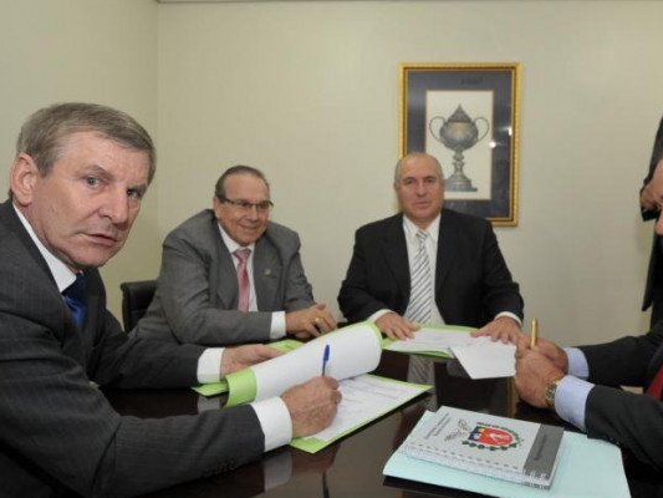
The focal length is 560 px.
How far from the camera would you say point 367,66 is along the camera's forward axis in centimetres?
363

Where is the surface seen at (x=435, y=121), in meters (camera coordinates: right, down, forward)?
(0.69, -0.84, 3.58)

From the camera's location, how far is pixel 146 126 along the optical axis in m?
3.74

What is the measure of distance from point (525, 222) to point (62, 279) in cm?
300

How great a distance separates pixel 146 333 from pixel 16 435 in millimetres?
1473

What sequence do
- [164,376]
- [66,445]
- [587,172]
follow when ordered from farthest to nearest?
1. [587,172]
2. [164,376]
3. [66,445]

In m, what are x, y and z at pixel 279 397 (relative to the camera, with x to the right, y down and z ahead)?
(-0.10, 0.29, 1.12)

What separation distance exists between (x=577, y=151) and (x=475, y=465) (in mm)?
3075

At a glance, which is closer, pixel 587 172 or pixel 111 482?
pixel 111 482

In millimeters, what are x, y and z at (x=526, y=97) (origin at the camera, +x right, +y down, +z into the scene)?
(1285, -993, 3501)

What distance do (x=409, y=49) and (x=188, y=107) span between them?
5.05 ft

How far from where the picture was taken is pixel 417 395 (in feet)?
4.37

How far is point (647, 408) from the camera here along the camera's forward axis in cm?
100

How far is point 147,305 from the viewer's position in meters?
2.62

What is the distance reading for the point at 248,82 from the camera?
149 inches

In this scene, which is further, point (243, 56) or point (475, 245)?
point (243, 56)

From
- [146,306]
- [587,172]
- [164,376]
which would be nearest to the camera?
[164,376]

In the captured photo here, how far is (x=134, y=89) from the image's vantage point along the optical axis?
141 inches

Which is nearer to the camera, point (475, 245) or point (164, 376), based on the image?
point (164, 376)

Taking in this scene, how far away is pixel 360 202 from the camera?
3.75 m

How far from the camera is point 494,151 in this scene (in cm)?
355

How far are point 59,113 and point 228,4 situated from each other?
2.90 metres

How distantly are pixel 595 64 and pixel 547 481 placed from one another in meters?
3.30
